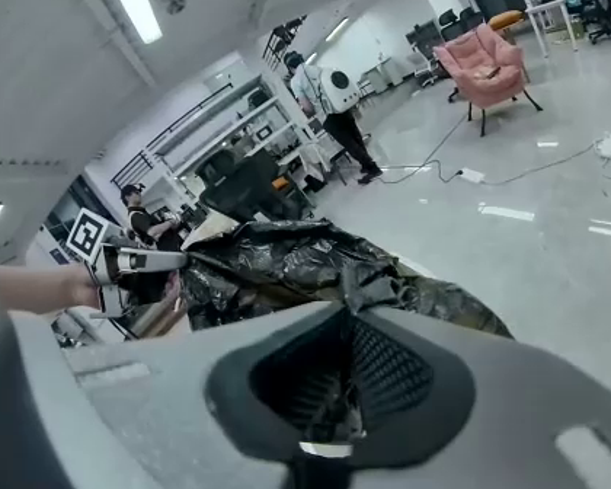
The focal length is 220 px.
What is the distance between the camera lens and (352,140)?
2036 mm

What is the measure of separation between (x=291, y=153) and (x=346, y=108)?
1664 mm

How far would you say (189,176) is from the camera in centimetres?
307.3

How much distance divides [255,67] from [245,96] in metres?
0.551

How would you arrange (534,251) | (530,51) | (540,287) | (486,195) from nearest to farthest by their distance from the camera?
(540,287)
(534,251)
(486,195)
(530,51)

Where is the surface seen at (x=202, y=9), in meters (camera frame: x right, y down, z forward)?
(-1.466, -2.785, 1.728)

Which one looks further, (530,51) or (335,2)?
(335,2)

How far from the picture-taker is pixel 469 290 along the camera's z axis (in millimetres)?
851

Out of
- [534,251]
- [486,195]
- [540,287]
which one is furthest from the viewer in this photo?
[486,195]

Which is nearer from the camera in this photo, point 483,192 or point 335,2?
point 483,192

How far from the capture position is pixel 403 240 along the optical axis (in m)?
1.354

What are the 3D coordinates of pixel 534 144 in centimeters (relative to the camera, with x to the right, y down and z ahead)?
(159.0, -62.2, 92.7)

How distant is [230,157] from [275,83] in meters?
2.383

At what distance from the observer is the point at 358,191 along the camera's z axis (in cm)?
229.0

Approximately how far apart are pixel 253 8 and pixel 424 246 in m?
3.992

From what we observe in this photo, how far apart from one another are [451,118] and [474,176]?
4.697 ft

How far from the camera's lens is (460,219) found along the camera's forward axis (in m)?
1.117

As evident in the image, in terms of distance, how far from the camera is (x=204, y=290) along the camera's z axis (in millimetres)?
309

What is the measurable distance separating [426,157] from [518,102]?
47.36 inches

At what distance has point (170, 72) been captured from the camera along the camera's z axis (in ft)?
8.401

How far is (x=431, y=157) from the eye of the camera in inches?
69.18

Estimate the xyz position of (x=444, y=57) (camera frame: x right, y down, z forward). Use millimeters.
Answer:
(1290, -1751, 1345)

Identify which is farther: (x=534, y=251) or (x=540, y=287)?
(x=534, y=251)
